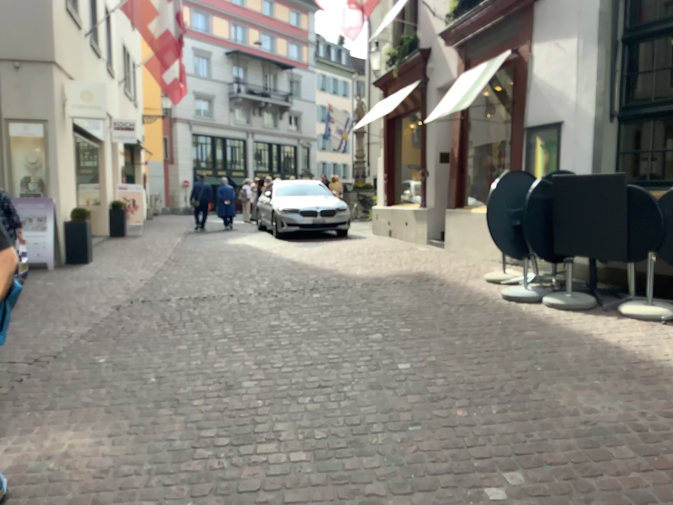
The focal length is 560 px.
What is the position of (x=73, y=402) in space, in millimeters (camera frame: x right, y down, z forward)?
(-1568, 911, 3389)

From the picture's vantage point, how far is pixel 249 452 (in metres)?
2.68

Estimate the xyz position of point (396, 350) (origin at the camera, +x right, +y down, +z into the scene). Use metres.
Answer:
(0.49, 0.72, 4.10)

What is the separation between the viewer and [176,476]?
8.23 ft

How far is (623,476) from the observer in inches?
90.7

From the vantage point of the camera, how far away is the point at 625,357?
3.65m

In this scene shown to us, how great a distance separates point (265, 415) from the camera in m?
3.07

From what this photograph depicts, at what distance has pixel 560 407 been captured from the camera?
296 centimetres

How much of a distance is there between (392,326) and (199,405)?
6.53 feet

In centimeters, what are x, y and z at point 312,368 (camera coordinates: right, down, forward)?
(-12, 79, 381)

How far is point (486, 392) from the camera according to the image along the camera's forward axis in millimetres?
3225

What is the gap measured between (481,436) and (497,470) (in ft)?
1.00

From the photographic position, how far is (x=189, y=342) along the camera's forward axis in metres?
4.59

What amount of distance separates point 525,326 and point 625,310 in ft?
3.38

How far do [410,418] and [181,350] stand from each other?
2152 millimetres

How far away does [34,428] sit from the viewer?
9.97 feet
